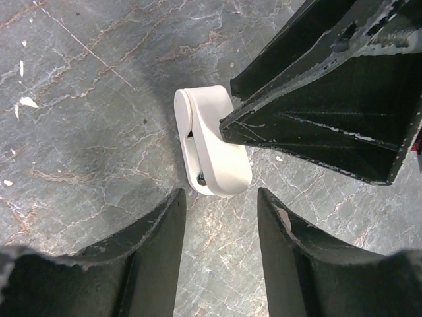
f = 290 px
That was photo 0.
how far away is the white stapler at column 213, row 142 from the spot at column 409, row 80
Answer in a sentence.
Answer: Measured point to point, the spot at column 409, row 80 and the white stapler at column 213, row 142 are 8.9 cm apart.
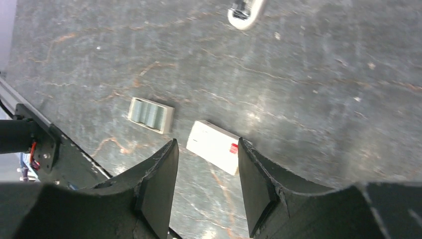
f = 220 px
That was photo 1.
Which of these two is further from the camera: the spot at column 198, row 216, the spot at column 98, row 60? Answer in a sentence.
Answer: In terms of distance to the camera, between the spot at column 198, row 216 and the spot at column 98, row 60 the larger belongs to the spot at column 98, row 60.
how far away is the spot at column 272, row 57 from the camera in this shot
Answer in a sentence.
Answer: The depth at the spot at column 272, row 57 is 18.4 cm.
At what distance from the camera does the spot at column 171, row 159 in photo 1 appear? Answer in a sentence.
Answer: Seen from the camera, the spot at column 171, row 159 in photo 1 lies at a depth of 11.9 cm.
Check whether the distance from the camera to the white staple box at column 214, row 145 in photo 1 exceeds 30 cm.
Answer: No.
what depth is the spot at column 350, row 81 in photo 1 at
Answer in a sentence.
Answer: The distance from the camera to the spot at column 350, row 81 in photo 1 comes out to 15.4 cm.
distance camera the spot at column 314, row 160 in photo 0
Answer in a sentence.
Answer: The spot at column 314, row 160 in photo 0 appears at a camera distance of 12.7 cm.
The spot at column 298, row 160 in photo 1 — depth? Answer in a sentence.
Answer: Relative to the camera, the spot at column 298, row 160 in photo 1 sits at a depth of 17.2 cm.
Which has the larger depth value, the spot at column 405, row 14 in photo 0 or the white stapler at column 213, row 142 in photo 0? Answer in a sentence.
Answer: Between the spot at column 405, row 14 in photo 0 and the white stapler at column 213, row 142 in photo 0, the more distant from the lens is the white stapler at column 213, row 142 in photo 0.
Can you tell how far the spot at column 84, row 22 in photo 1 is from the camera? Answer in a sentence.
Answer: The z-distance from the camera to the spot at column 84, row 22 in photo 1 is 34.4 cm.
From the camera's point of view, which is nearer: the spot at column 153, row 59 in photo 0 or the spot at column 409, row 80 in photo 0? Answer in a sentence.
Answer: Of the spot at column 153, row 59 in photo 0 and the spot at column 409, row 80 in photo 0, the lower depth value goes to the spot at column 409, row 80 in photo 0.
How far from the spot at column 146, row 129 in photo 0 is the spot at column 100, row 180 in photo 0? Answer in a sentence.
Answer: From the spot at column 100, row 180 in photo 0 to the spot at column 146, row 129 in photo 0 it is 3.9 cm.
